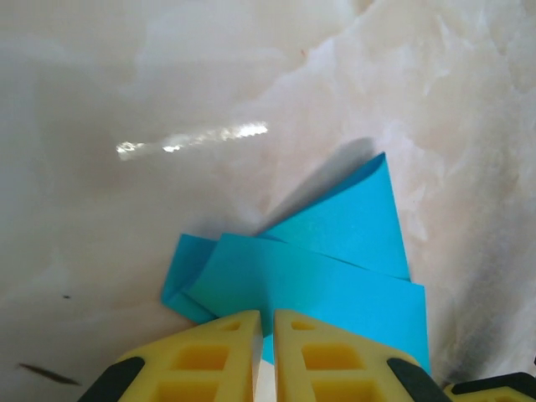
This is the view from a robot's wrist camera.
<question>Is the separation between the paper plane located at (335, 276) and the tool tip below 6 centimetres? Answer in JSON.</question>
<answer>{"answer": true}</answer>
